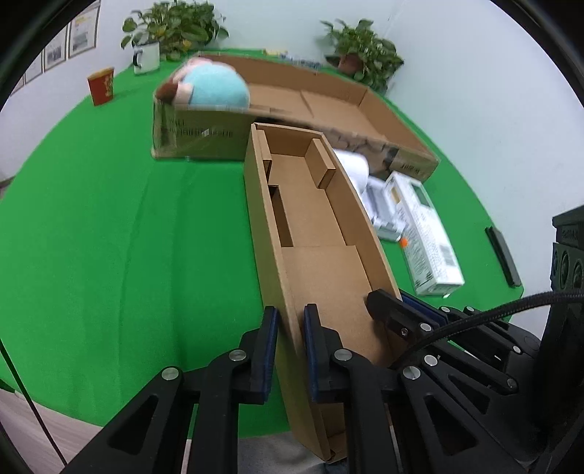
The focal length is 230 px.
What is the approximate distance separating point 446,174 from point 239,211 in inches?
24.92

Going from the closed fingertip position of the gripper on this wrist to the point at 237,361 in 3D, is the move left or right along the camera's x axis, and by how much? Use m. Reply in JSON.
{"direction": "left", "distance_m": 0.021}

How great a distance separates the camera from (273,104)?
16.11 inches

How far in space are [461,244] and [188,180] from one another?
0.49 meters

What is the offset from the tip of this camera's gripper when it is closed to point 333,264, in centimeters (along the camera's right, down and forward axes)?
(3.3, -2.5, 5.1)

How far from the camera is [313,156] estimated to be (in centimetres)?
24.7

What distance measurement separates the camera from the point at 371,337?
0.510ft

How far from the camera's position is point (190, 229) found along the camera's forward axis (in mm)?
220

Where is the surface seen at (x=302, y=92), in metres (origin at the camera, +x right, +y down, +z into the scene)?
(0.025, -0.421, 0.488)

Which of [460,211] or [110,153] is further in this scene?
[460,211]

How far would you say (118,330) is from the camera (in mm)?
148

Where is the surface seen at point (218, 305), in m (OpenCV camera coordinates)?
(-0.066, 0.047, 0.189)

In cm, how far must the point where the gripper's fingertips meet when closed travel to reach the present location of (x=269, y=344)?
4.3

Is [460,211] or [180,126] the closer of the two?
[180,126]

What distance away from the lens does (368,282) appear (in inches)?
7.09

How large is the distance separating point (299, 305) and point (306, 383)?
60 millimetres

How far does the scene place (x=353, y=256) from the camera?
19.1 cm

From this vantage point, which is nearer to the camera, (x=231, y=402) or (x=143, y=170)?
(x=231, y=402)

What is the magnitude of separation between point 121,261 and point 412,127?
0.98 m

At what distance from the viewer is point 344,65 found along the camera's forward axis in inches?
36.02

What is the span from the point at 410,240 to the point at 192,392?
282mm

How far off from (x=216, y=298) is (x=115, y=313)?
103mm

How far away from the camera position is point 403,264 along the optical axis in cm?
26.8

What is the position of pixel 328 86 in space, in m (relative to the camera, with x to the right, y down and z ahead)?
(0.097, -0.451, 0.489)

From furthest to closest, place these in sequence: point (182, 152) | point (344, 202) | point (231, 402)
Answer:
point (182, 152), point (344, 202), point (231, 402)

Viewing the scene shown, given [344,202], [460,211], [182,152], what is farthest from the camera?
[460,211]

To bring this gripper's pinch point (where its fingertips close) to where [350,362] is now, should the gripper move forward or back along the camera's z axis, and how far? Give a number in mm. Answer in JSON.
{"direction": "back", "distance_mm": 54}
